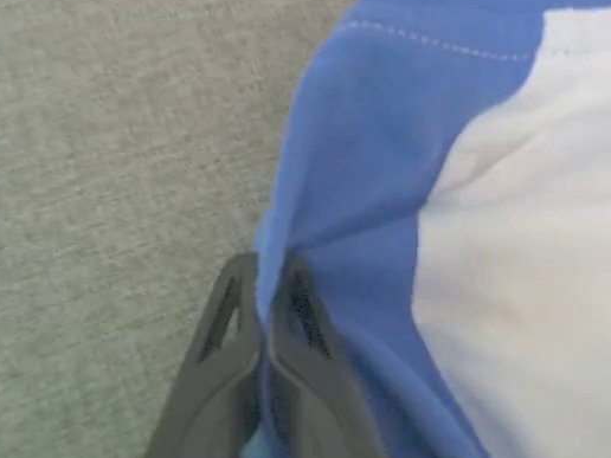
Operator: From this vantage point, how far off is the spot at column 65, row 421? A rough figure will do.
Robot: around 11 cm
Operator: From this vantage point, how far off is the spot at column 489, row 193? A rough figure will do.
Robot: around 13 cm
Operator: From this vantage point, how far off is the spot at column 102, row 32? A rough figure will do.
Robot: around 15 cm
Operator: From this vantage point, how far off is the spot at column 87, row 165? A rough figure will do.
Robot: around 13 cm
